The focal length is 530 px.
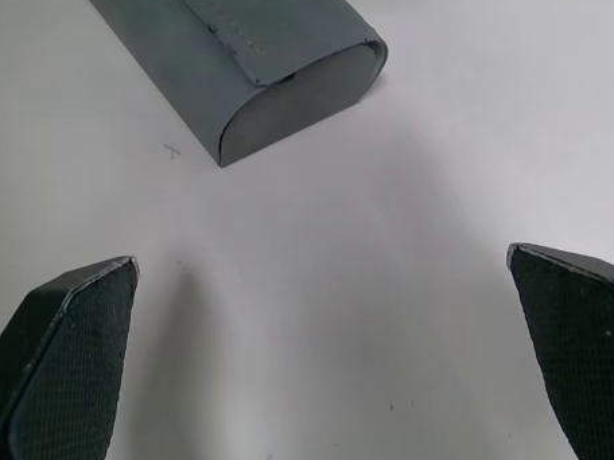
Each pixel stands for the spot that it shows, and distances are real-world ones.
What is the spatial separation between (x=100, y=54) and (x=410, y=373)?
5.08 inches

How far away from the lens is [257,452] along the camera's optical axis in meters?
0.12

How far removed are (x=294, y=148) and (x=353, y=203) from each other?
0.03 metres

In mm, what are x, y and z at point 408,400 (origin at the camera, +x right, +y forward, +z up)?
(24, 129, -41)

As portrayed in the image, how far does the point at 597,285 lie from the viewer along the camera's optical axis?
7.7 centimetres

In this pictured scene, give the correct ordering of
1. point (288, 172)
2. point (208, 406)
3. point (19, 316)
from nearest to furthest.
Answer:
point (19, 316) < point (208, 406) < point (288, 172)

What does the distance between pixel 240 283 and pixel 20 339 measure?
74 millimetres

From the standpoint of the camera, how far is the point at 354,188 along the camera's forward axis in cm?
15.9

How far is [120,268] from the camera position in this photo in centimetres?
9.0

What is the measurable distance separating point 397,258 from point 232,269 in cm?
4.6

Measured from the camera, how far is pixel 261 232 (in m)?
0.14

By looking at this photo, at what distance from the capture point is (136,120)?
152 mm

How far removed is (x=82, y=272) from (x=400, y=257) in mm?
91

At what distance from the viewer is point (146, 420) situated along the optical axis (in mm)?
112

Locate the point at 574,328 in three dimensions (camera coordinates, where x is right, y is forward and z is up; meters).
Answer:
(0.040, 0.082, -0.015)

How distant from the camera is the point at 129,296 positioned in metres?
0.10

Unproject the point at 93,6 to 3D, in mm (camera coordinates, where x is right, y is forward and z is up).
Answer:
(-69, 170, 73)

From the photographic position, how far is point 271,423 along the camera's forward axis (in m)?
0.12

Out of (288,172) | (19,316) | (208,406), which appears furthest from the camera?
(288,172)

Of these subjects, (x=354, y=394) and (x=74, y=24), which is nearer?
(x=354, y=394)

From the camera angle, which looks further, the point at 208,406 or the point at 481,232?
the point at 481,232
